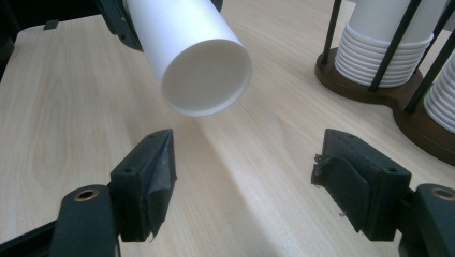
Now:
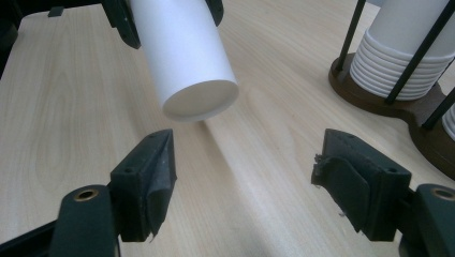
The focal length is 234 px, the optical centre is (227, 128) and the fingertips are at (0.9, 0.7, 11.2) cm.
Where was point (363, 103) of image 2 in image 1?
[348, 92]
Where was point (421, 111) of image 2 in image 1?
[404, 97]
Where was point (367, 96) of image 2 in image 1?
[352, 86]
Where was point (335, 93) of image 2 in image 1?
[321, 85]
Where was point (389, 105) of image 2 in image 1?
[372, 93]
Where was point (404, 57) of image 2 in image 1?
[382, 45]
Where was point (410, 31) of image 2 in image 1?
[385, 20]
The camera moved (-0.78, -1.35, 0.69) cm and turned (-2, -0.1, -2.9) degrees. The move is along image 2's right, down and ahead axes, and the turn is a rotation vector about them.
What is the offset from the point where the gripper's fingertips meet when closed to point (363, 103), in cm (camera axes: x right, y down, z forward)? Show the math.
In image 1: (348, 92)
Lens distortion: small
Without the rotation = (348, 92) rotated by (2, 0.1, 2.9) degrees = (351, 90)
Parallax in y = 90 − 103 = -13 px
Pixels from centre = 90 − 128 = -38 px
Depth = (focal length × move down − pixels from centre × move ahead) ÷ parallax = (234 × (-1.35) − (-38) × 0.69) ÷ (-13) = (-315.9 − (-26.22)) ÷ (-13) = -289.68 ÷ (-13) = 22.3 cm
Right of the camera = (x − centre x) × depth ÷ focal length = (363 − 227) × 22.3 ÷ 234 = 13.0 cm
Down from the camera = (y − centre y) × depth ÷ focal length = (103 − 128) × 22.3 ÷ 234 = -2.4 cm
Offset = (right, down, depth) − fingertips = (13.0, -2.4, 22.3) − (0.9, 0.7, 11.2) = (12.1, -3.1, 11.1) cm
Would closing now pinch that exact spot? no
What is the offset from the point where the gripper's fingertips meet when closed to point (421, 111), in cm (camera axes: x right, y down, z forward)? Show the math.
In image 1: (404, 97)
Lens distortion: small
Without the rotation = (404, 97) rotated by (2, 0.1, 2.9) degrees = (407, 98)
Parallax in x = 407 − 421 = -14 px
Pixels from centre = 407 − 227 = 180 px
Depth = (focal length × move right − pixels from centre × move ahead) ÷ parallax = (234 × (-0.78) − 180 × 0.69) ÷ (-14) = (-182.52 − 124.2) ÷ (-14) = -306.72 ÷ (-14) = 21.9 cm
Right of the camera ≈ 18.4 cm
Down from the camera ≈ -1.6 cm
Offset = (right, down, depth) − fingertips = (18.4, -1.6, 21.9) − (0.9, 0.7, 11.2) = (17.5, -2.3, 10.7) cm
Would closing now pinch that exact spot? no
